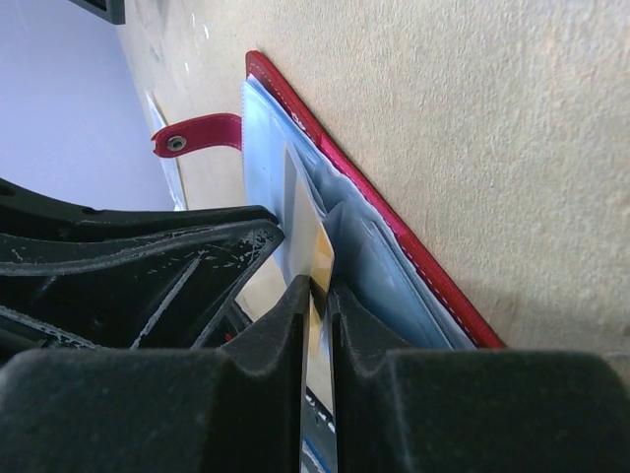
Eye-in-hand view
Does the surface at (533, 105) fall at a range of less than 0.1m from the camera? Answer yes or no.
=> yes
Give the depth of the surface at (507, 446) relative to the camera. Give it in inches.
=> Approximately 1.2in.
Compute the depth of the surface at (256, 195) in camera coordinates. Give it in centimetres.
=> Depth: 18.6cm.
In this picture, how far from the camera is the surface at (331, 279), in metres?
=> Roughly 0.135m from the viewpoint.
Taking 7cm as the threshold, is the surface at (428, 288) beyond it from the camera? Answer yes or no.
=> yes
